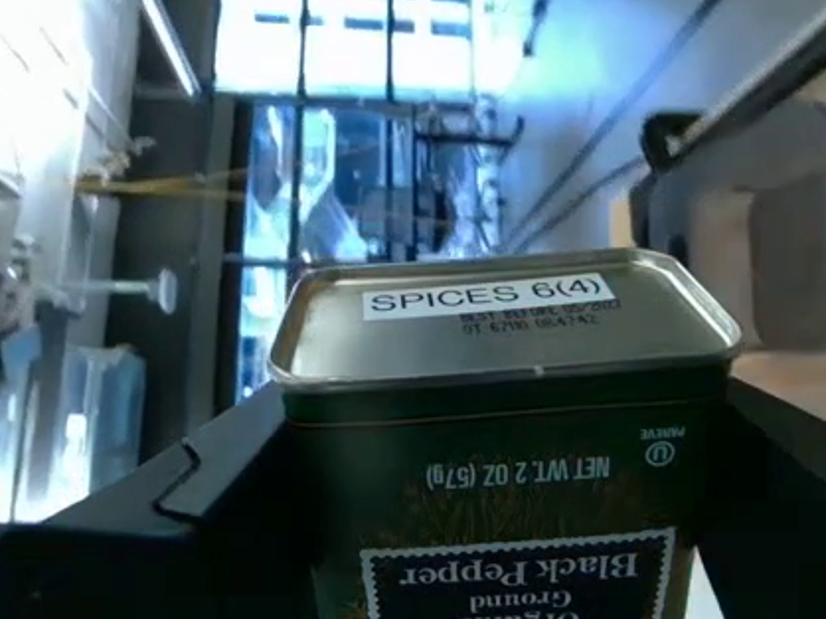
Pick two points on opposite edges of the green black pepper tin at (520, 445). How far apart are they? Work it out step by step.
Actual span ~ 5.0 cm
Opposite edges: (301, 445), (706, 445)
Span in the image = 706 - 301 = 405 px
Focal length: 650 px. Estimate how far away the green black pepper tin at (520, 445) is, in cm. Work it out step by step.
Depth = focal length * actual span / span in the image = 650 * 5.0 / 405 = 8.0 cm
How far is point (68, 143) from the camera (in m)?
3.75
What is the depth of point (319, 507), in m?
0.08
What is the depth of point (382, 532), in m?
0.08
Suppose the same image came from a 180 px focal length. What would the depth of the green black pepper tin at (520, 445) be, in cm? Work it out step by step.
Depth = focal length * actual span / span in the image = 180 * 5.0 / 405 = 2.2 cm
